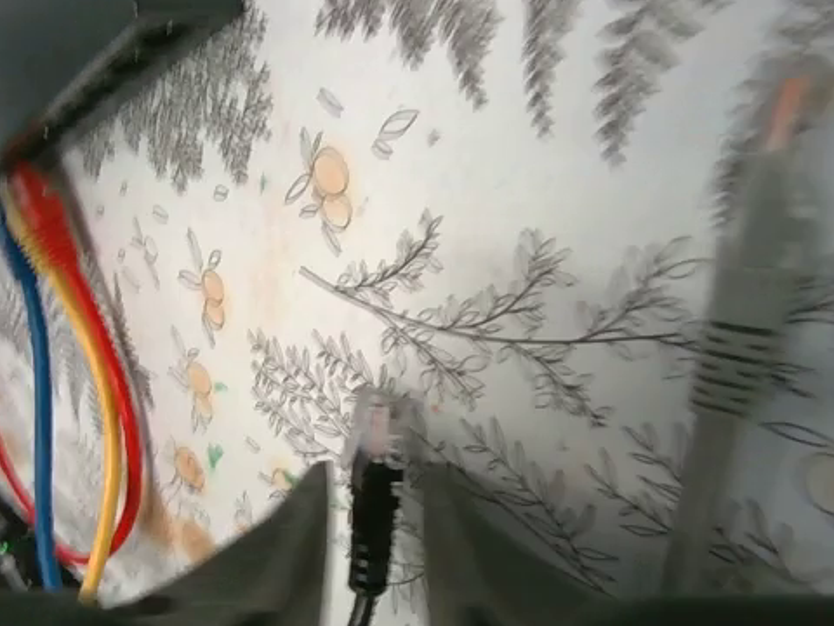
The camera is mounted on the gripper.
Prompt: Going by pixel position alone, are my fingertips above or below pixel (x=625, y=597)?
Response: Above.

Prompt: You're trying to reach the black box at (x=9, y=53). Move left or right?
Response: Left.

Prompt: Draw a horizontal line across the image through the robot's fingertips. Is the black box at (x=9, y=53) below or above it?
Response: Above.

